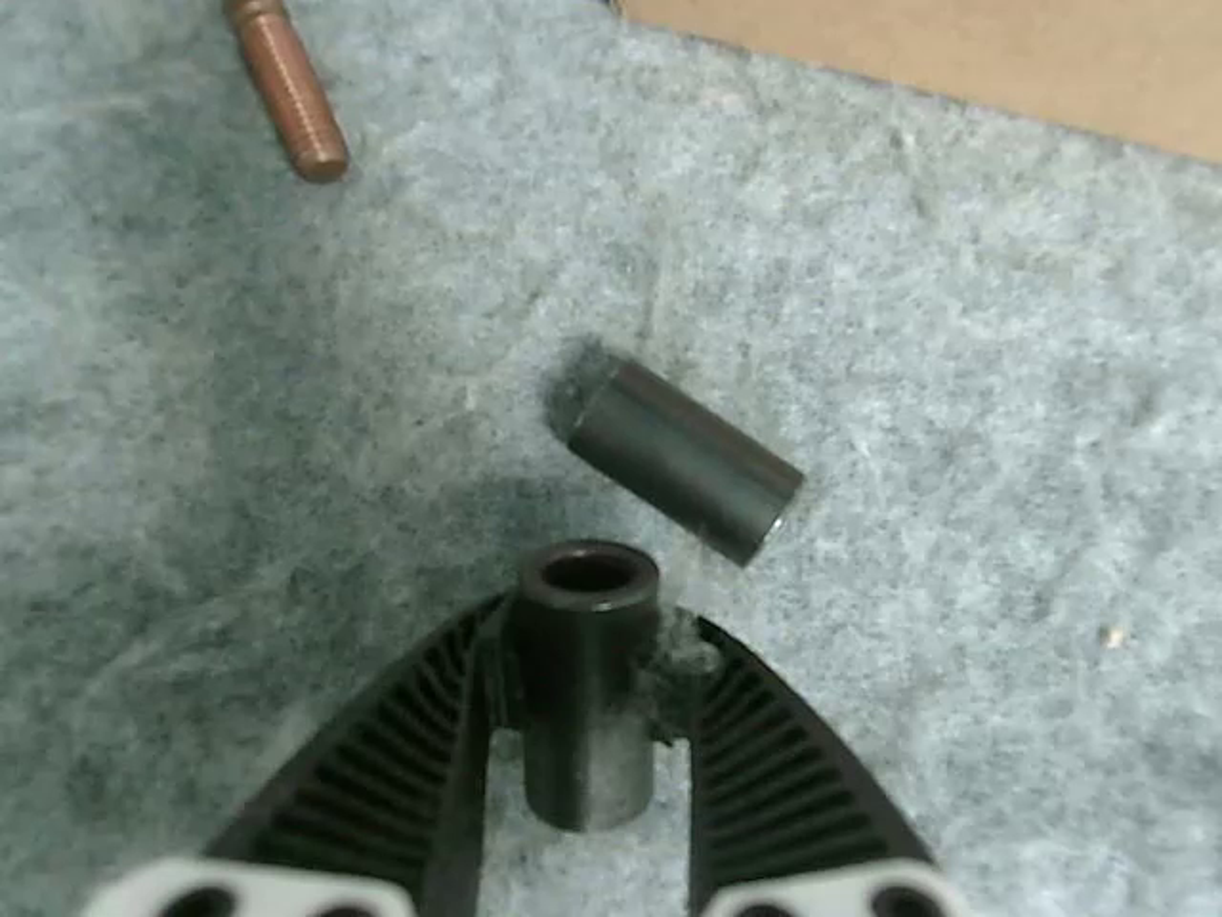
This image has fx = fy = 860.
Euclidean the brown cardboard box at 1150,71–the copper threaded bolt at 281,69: 14.5 centimetres
